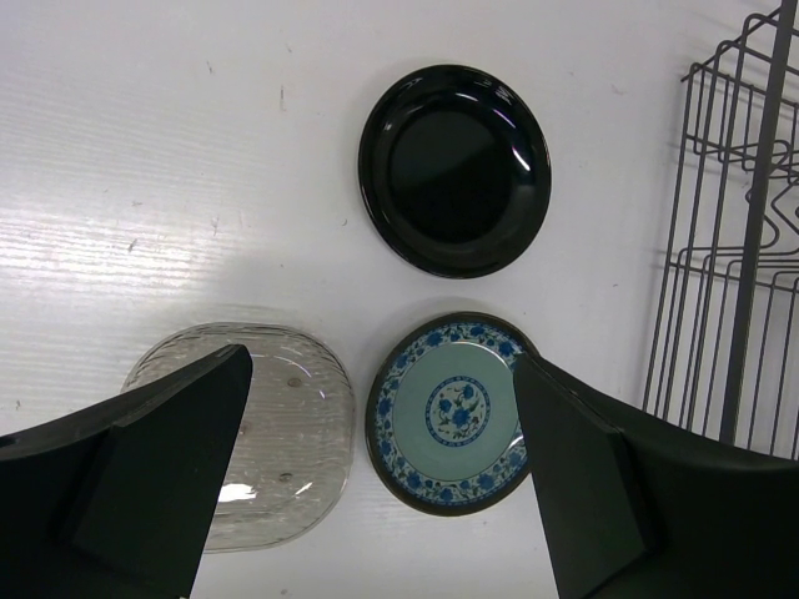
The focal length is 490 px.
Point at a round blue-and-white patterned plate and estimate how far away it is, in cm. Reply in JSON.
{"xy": [447, 452], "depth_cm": 36.9}
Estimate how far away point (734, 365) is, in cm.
32.6
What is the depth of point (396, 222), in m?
0.339
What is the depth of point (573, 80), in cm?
39.5
